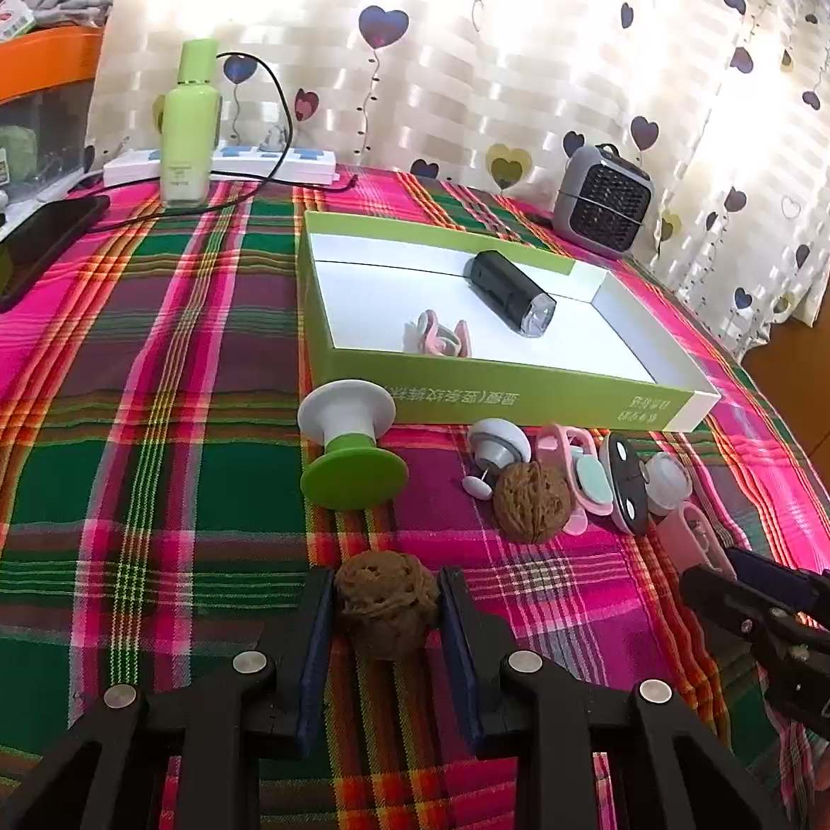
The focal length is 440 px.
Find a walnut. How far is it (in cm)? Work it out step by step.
Position in the image: (390, 612)
Endpoints: (342, 606), (436, 603)
Span in pixels = √((436 − 342)² + (606 − 603)²) = 94 px
True span ≈ 2.4 cm
Distance from the camera = focal length × true span ÷ span in pixels = 440 × 2.4 ÷ 94 = 11.2 cm
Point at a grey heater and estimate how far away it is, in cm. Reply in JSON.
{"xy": [606, 194], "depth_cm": 38.7}
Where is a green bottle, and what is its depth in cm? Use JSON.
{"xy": [191, 117], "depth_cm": 22.9}
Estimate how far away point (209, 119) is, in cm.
24.2
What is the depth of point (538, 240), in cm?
41.2
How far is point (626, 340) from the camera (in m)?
0.28
